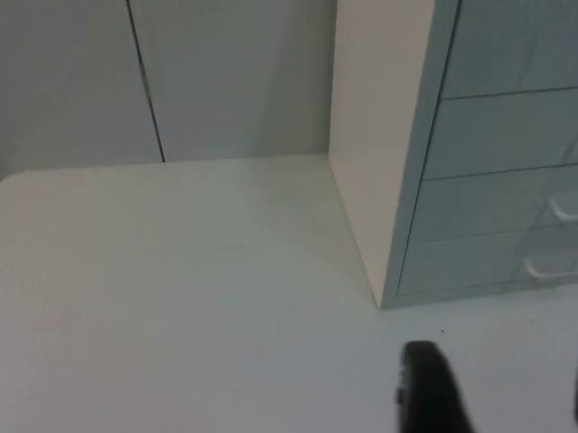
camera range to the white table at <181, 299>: 57.4 centimetres
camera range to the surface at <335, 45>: 64.3 centimetres
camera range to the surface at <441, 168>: 44.1 centimetres
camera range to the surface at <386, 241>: 51.0 centimetres
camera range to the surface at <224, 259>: 61.4 centimetres
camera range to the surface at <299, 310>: 56.5 centimetres
